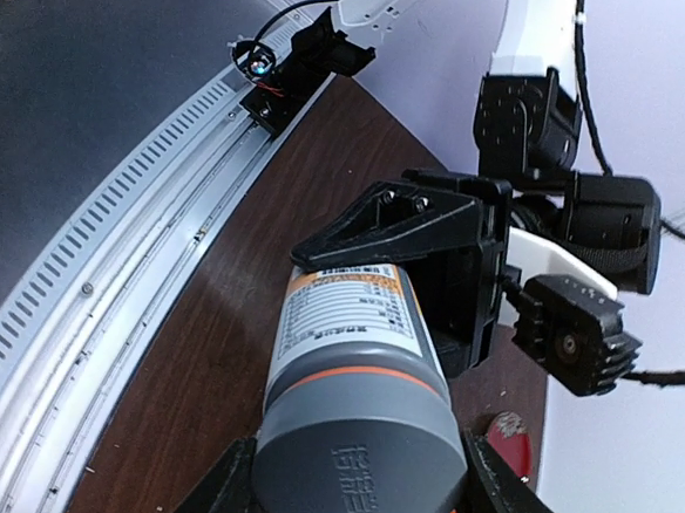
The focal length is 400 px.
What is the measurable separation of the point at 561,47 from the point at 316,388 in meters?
0.27

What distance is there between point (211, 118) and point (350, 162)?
0.709 ft

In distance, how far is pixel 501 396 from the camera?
61.2 centimetres

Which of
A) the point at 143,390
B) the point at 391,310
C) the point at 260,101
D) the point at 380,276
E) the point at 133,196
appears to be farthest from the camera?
the point at 260,101

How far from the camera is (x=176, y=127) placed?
40.8cm

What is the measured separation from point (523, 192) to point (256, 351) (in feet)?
0.94

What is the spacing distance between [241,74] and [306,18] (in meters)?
0.24

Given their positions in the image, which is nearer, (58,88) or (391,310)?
(391,310)

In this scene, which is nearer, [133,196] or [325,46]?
[133,196]

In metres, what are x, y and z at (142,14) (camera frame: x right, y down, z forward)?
(-0.272, -0.322, 0.419)

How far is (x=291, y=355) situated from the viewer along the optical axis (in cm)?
10.3

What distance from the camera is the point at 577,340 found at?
125 millimetres

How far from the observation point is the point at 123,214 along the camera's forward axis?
34.3cm

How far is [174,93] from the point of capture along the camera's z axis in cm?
41.9

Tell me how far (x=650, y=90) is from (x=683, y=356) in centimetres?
49.9

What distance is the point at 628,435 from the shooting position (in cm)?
55.0

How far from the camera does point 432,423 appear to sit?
7.6cm

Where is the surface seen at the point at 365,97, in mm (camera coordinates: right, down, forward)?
(39, -278, 659)

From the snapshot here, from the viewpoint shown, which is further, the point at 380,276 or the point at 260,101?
the point at 260,101

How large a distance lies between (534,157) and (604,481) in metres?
0.66

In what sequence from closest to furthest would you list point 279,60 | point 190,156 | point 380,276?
point 380,276, point 190,156, point 279,60

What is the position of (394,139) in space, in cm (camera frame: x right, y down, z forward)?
(9.0, -20.3, 66.9)

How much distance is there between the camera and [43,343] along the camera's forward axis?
26.1cm
